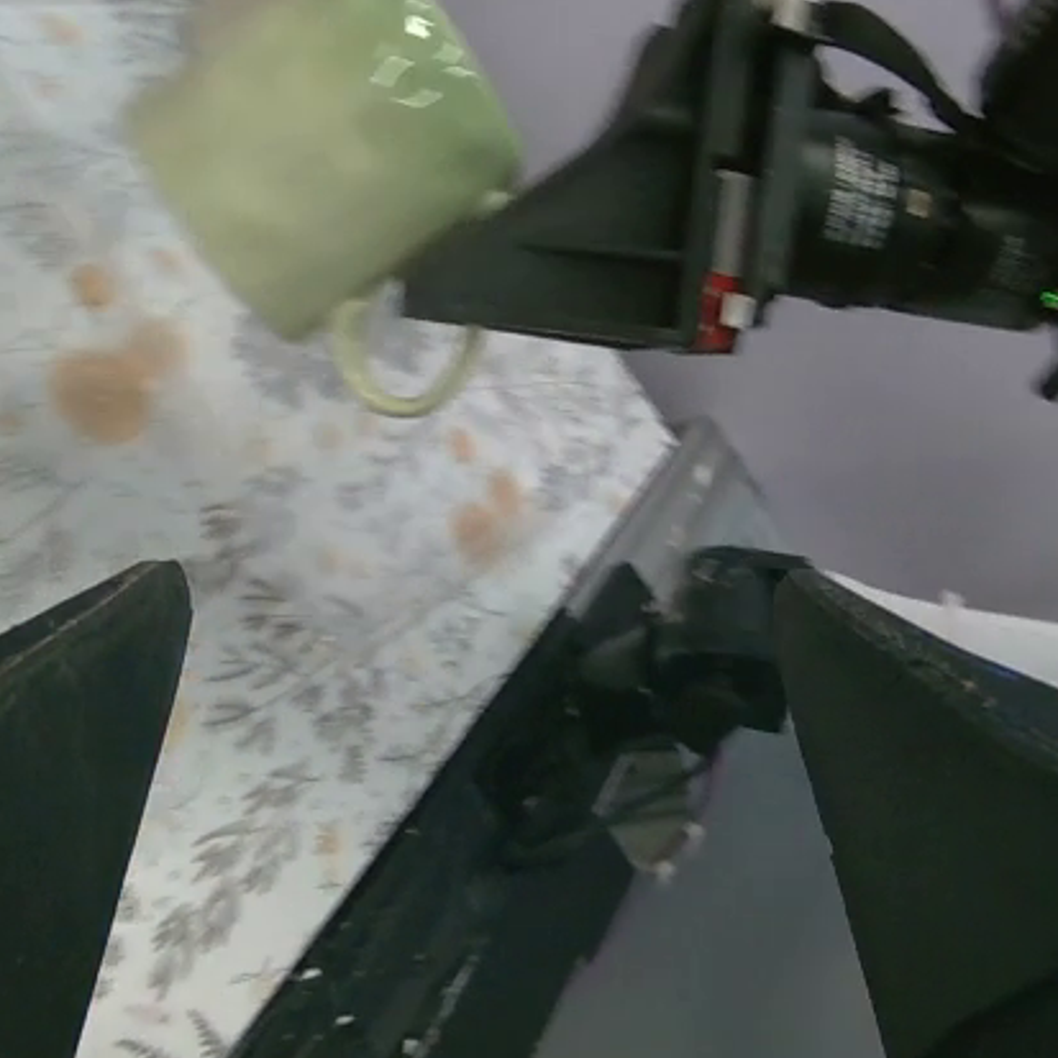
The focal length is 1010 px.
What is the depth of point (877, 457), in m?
0.745
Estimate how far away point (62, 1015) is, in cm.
10.8
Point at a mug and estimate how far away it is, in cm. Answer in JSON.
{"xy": [329, 129], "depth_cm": 27.0}
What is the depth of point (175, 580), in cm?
14.8
